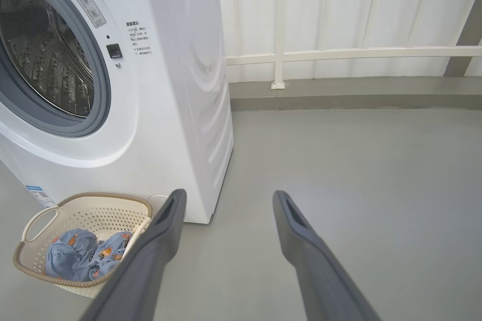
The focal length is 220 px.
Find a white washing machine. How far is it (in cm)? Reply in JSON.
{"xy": [130, 90], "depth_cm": 39.5}
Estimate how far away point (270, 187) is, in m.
0.686
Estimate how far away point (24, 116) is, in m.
0.486
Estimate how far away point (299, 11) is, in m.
0.980
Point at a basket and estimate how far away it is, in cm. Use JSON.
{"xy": [106, 213], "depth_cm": 59.4}
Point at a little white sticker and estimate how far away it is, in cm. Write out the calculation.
Pixel: (43, 197)
Opposite edges: (32, 186), (51, 206)
Span in pixels = √((51 − 32)² + (206 − 186)²) = 28 px
Real span ≈ 8.5 cm
Depth = focal length × real span / span in pixels = 220 × 8.5 / 28 = 66.8 cm
